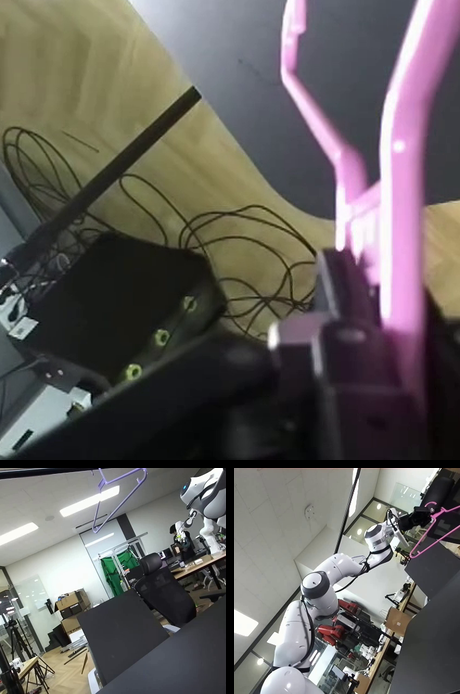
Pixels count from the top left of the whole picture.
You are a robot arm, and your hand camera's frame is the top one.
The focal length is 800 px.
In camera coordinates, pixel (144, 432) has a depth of 0.1 metres.
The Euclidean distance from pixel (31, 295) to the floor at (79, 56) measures 1.1 metres.
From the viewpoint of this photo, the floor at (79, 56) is 2.1 metres away.
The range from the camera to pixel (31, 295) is 2.9 metres.
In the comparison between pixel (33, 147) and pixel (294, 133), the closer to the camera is pixel (294, 133).
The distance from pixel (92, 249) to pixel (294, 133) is 2.2 metres.
